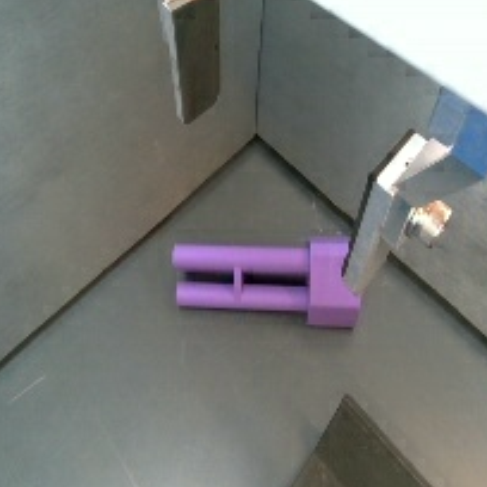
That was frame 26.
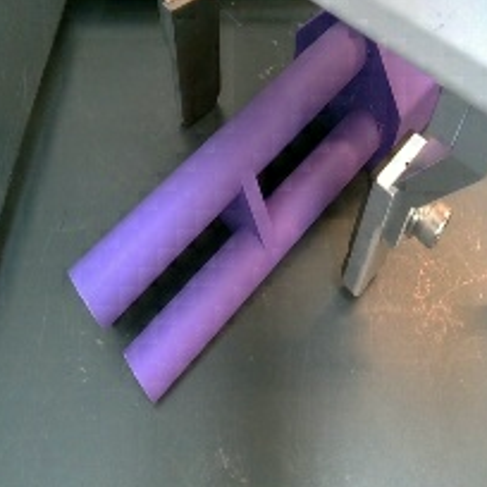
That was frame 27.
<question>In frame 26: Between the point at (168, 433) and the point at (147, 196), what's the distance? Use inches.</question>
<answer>6.3 in</answer>
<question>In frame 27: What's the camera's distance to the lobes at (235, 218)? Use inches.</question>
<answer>5.2 in</answer>
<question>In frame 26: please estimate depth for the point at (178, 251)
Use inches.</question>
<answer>11.9 in</answer>
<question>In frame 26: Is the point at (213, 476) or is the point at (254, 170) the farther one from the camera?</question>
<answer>the point at (254, 170)</answer>
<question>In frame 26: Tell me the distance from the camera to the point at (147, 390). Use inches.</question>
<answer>11.4 in</answer>
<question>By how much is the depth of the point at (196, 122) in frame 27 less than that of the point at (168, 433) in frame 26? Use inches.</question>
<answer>4.1 in</answer>
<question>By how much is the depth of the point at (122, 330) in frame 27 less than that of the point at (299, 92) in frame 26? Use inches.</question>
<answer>9.9 in</answer>
